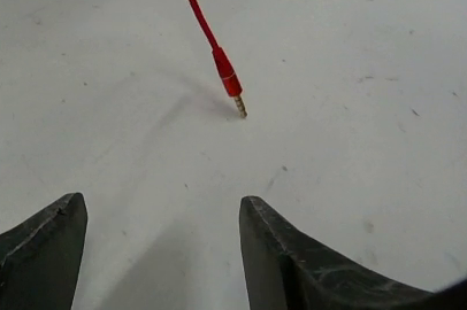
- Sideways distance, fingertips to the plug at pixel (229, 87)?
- Right: 30mm
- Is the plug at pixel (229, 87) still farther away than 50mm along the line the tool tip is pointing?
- Yes
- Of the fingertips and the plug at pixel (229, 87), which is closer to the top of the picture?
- The plug at pixel (229, 87)
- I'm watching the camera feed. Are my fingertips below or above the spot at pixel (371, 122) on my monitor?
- Below
